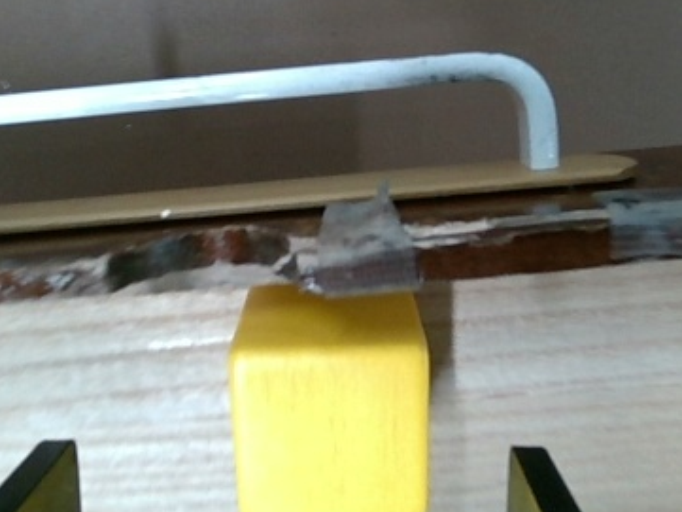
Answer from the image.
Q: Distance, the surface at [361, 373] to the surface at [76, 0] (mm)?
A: 223 mm.
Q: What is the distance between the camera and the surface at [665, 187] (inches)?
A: 6.6 in.
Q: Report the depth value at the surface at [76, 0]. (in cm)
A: 30.9 cm.
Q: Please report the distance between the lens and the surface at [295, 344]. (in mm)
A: 184 mm.
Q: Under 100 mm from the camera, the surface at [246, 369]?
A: No.
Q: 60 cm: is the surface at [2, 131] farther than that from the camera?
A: No.
